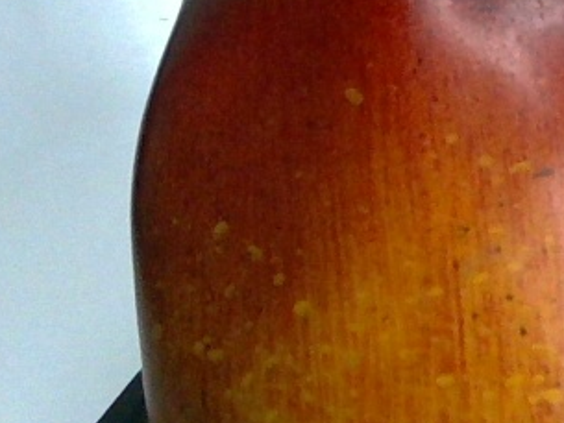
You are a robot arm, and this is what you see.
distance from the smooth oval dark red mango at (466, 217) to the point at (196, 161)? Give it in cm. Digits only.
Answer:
2.4
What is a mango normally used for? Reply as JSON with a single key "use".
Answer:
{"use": "eating as a fruit"}
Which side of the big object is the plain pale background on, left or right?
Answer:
On its left
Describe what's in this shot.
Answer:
A very close view of a glossy, smooth rounded object, dark red fading to orange-yellow with pale speckles, against a plain whitish background.
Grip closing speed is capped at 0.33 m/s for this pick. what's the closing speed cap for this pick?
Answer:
0.33 m/s
